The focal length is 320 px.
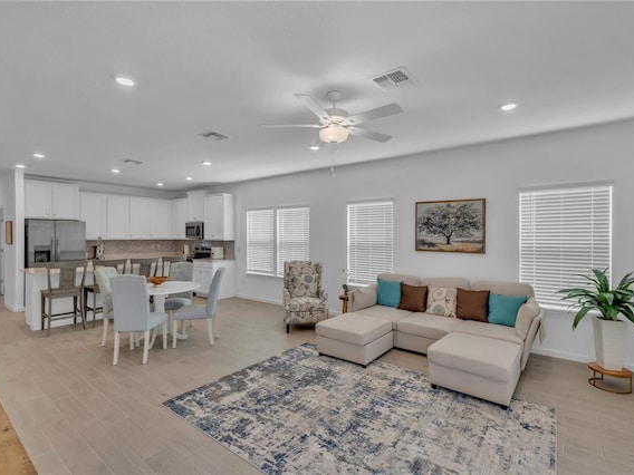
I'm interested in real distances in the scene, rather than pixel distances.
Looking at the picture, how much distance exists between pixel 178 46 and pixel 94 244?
736 centimetres

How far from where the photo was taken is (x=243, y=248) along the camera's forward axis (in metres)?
7.83

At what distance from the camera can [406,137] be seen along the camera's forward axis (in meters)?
4.18

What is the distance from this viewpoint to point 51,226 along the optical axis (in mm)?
6794

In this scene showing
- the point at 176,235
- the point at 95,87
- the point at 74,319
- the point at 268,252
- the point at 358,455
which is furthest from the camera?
the point at 176,235

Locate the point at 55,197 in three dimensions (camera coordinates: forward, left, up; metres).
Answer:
(6.99, 5.46, 0.83)

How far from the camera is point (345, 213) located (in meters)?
5.98

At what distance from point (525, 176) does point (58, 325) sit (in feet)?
24.7

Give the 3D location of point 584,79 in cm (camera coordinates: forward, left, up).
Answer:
(260, -221, 131)

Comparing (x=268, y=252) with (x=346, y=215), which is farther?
(x=268, y=252)

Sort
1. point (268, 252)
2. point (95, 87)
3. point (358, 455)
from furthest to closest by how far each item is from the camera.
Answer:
point (268, 252), point (95, 87), point (358, 455)

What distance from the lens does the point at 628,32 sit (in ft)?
6.51

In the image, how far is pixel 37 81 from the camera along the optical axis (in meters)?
2.74

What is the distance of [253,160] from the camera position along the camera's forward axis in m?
5.49

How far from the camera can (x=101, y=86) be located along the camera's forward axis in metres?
2.81

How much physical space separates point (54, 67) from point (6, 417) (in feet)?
8.23

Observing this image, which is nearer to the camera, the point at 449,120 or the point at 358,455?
the point at 358,455

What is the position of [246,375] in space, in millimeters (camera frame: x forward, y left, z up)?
(3616, 778, -1525)

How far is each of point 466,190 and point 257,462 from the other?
4.12 meters

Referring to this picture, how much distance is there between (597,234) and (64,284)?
7.48 metres

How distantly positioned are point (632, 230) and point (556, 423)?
2385mm

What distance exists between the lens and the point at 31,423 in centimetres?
277
